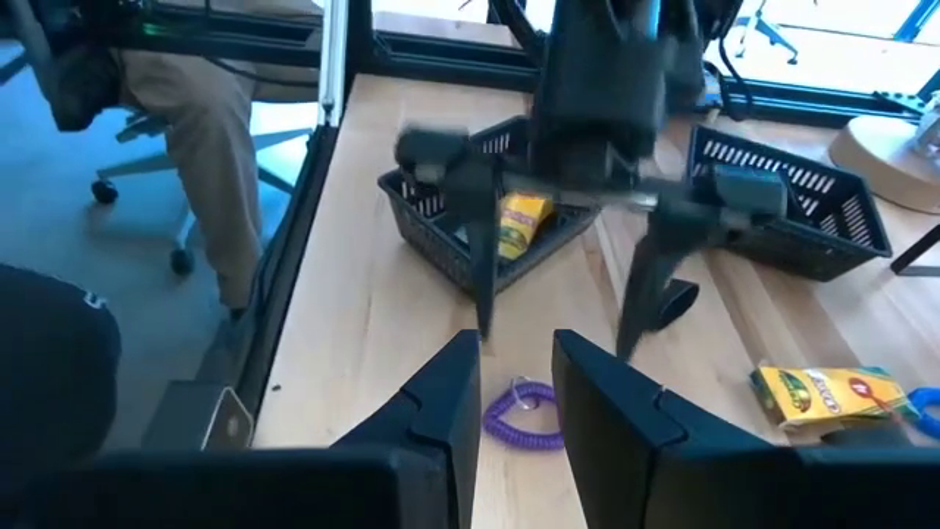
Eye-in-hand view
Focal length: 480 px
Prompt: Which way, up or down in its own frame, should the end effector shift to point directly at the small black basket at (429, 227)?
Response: down

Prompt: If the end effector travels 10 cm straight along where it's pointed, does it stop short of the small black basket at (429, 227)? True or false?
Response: true

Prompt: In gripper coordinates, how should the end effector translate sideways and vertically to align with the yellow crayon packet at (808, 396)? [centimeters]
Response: right: 19.4 cm and down: 12.5 cm

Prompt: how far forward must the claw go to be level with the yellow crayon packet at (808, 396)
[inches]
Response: 6.0 in

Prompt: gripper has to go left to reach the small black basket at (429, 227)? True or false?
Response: true

